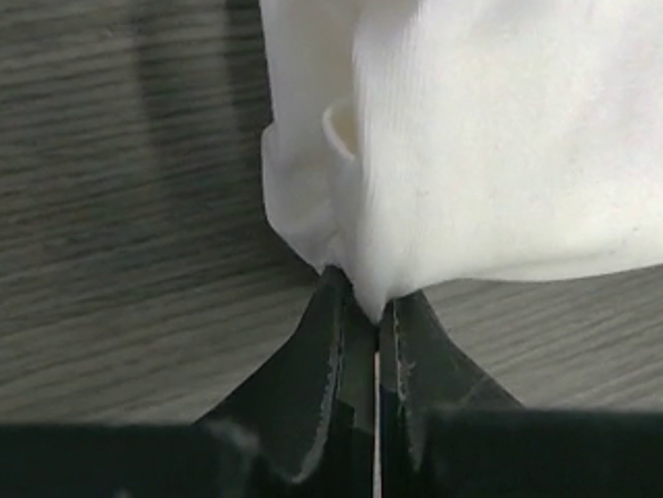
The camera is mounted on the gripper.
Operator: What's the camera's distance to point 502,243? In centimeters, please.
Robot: 13.4 centimeters
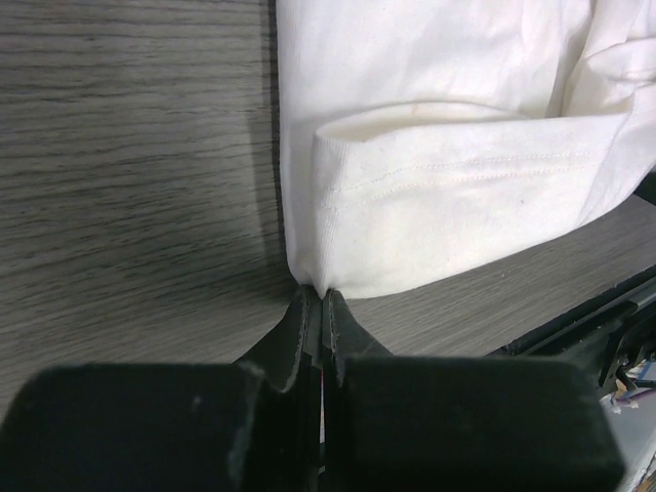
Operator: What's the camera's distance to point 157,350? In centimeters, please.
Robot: 12.7 centimeters
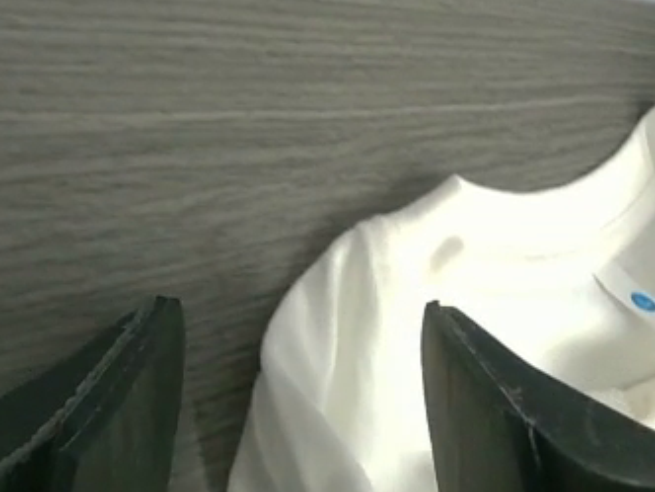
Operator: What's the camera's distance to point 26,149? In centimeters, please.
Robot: 14.2 centimeters
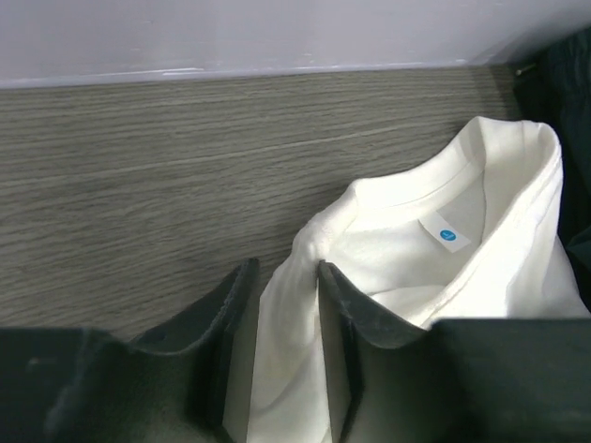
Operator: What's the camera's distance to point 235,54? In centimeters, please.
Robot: 17.9 centimeters
